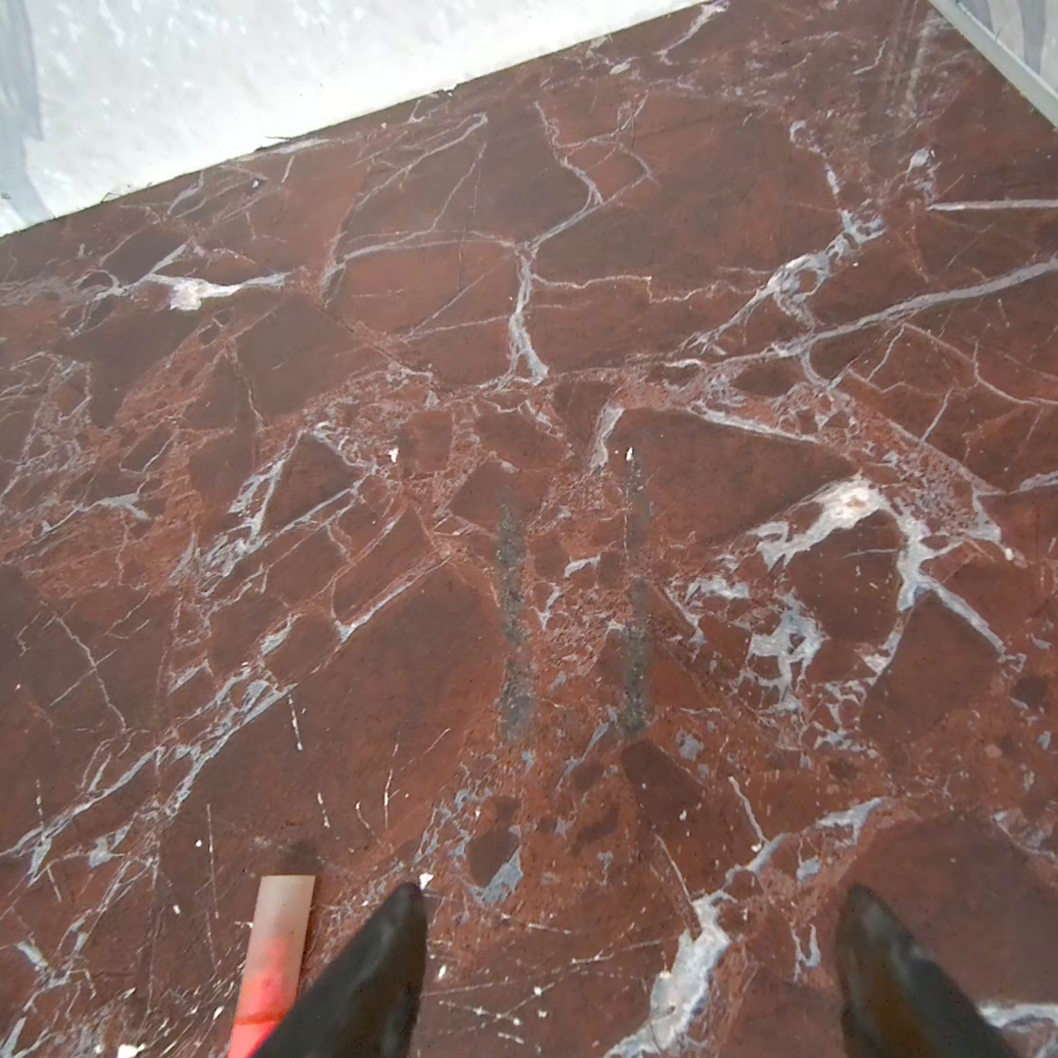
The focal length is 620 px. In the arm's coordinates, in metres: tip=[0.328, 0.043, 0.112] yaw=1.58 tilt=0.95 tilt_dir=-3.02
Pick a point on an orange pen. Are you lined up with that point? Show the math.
Orange pen: at (286, 893)
Going straight down, the gripper lands at: (668, 906)
Gap right in the picture ~ -0.117 m
Gap up in the picture ~ 0.004 m
Picture right, in the arm's axes = (cos(yaw), sin(yaw)) = (cos(1.58), sin(1.58)) = (-0.009, 1.000)
Picture up, in the arm's axes = (-sin(yaw), cos(yaw)) = (-1.000, -0.009)
Move = gap right * picture right + gap up * picture up = -0.117 * (-0.009, 1.000) + 0.004 * (-1.000, -0.009) = (-0.003, -0.117) m
New position = tip + move = (0.328, 0.043) + (-0.003, -0.117) = (0.325, -0.074) m
Length of the move = sqrt((-0.003)**2 + (-0.117)**2) = 0.117 m
Lined up (within 0.02 m)? 0.117 >= 0.02, so no
